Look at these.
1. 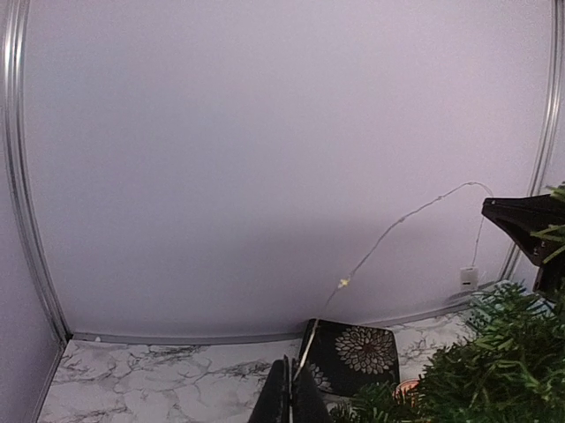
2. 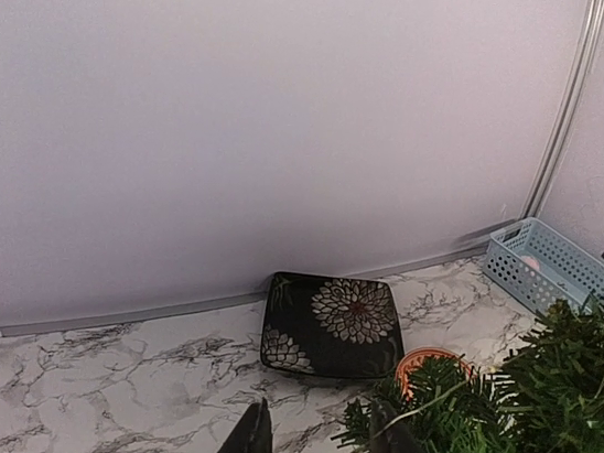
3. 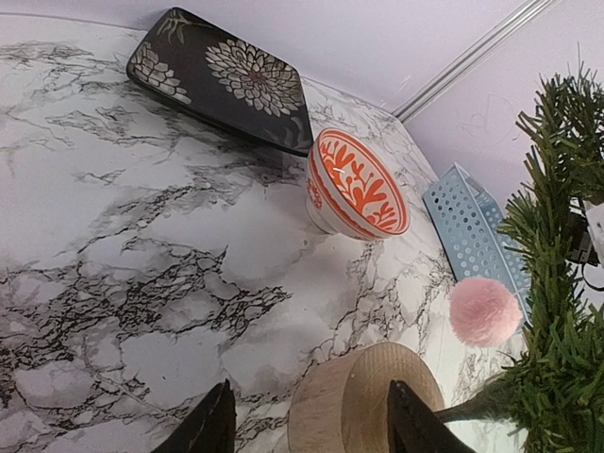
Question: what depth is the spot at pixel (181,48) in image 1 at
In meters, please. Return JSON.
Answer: {"result_m": 0.386}

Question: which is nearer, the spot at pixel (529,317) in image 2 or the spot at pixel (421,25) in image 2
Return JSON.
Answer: {"result": "spot at pixel (421,25) in image 2"}

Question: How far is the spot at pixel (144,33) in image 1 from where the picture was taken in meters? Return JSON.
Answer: {"result_m": 0.361}

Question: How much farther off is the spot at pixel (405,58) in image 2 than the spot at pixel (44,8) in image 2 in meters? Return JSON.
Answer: {"result_m": 0.191}

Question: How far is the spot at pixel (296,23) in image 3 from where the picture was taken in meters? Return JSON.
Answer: {"result_m": 0.402}

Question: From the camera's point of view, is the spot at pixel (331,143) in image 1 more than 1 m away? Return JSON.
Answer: {"result": false}

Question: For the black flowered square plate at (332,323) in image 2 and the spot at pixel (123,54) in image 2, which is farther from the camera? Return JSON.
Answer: {"result": "black flowered square plate at (332,323) in image 2"}

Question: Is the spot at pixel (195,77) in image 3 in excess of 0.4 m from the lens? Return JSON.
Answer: {"result": false}

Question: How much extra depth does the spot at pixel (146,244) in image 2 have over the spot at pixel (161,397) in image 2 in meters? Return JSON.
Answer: {"result_m": 0.082}

